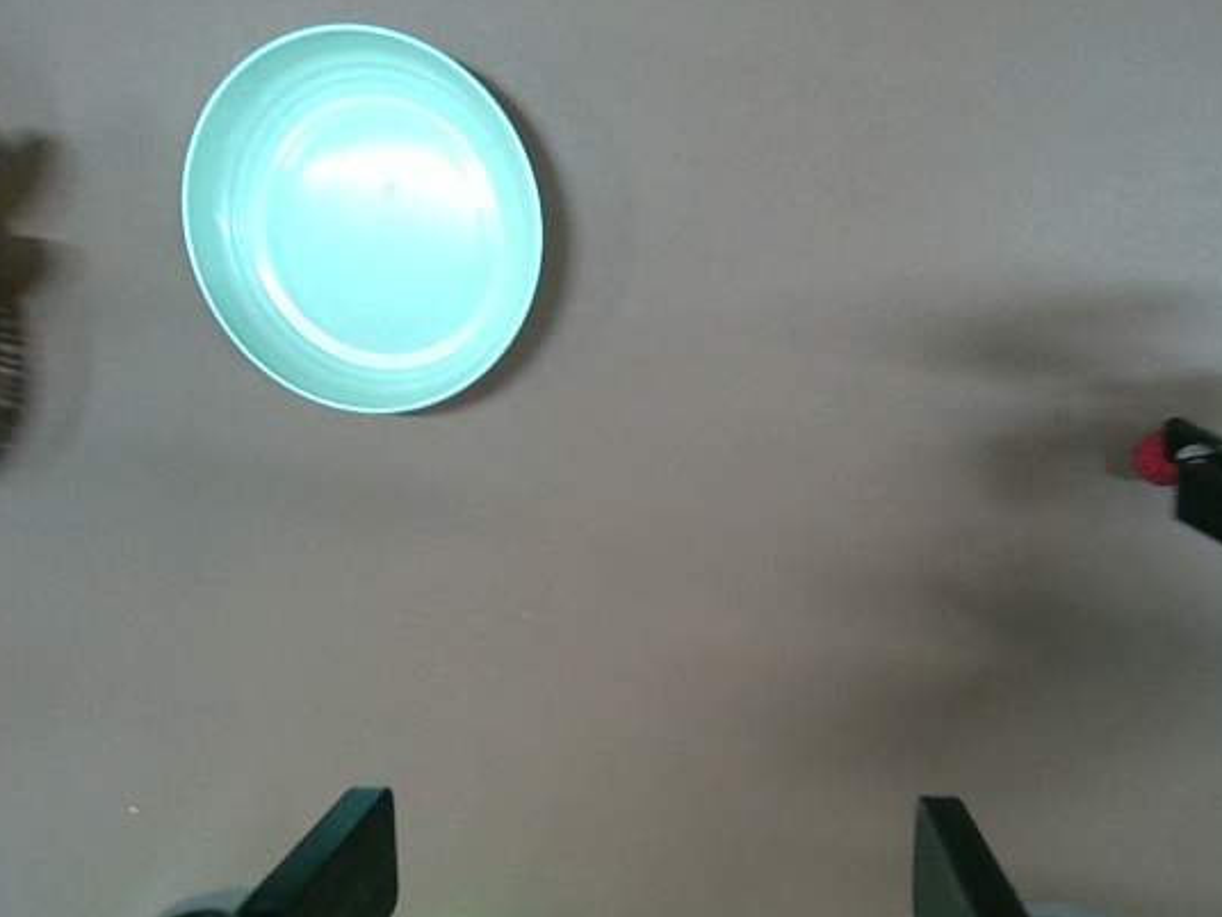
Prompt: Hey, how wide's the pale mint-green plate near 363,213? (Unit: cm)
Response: My estimate is 20 cm.

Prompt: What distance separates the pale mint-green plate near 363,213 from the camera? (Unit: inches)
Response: Looks like 19 in.

